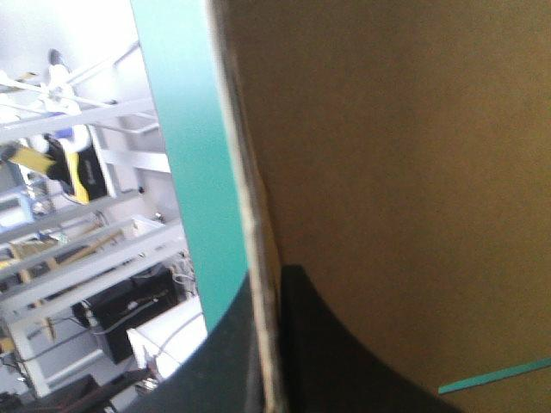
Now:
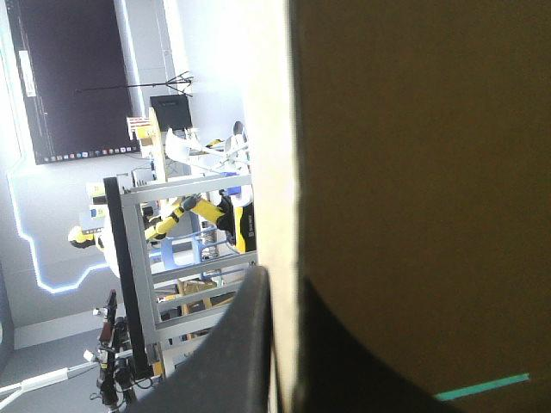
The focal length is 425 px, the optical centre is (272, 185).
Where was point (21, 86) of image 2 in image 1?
out of view
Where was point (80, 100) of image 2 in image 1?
out of view
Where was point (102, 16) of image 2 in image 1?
out of view
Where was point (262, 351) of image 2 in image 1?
on the gripper
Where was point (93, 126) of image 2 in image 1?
out of view
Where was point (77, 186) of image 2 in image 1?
out of view
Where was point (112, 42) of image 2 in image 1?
out of view
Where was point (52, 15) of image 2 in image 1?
out of view
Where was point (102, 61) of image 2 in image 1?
out of view
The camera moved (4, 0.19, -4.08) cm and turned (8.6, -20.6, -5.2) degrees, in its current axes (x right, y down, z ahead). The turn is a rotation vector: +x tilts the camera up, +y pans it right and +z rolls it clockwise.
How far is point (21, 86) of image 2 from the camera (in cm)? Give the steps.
Match in image 1: out of view, so can't triangulate
Depth by eye ≈ 383.0 cm
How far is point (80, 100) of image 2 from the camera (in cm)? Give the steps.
Match in image 1: out of view, so can't triangulate
Depth by eye ≈ 397.5 cm
